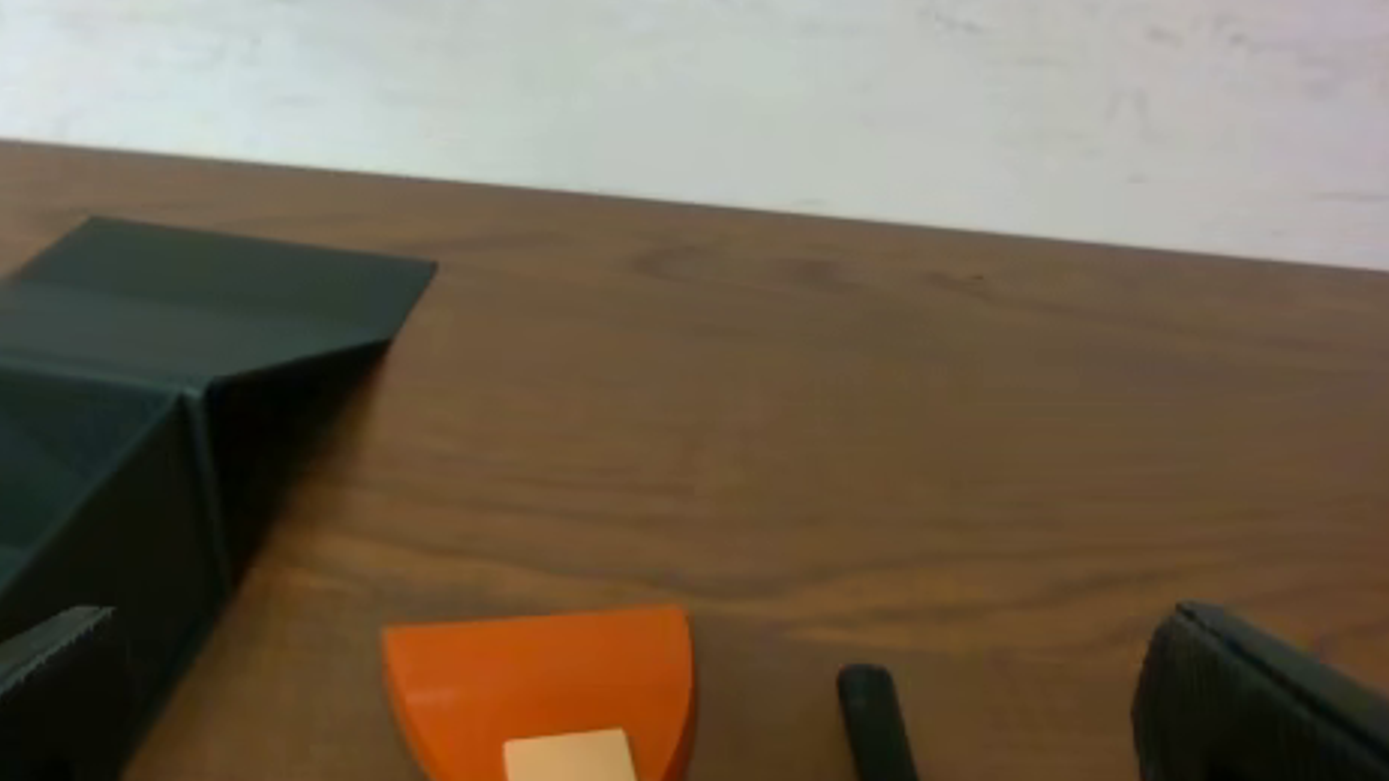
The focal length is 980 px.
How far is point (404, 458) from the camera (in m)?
0.385
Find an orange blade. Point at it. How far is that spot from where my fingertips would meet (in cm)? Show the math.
Where the fingertips would meet: pixel (587, 692), depth ~ 9.5 cm
Orange blade: pixel (509, 680), depth ~ 28.5 cm
Forward = object depth - fingertip depth = 28.5 - 9.5 = 19.0 cm
Right of the fingertips ~ -2.3 cm
Down from the fingertips ~ 6.6 cm
Total distance = sqrt(forward**2 + right**2 + down**2) = sqrt(19.0**2 + (-2.3)**2 + 6.6**2) = 20.2 cm
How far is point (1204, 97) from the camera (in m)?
0.552
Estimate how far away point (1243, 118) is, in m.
0.556
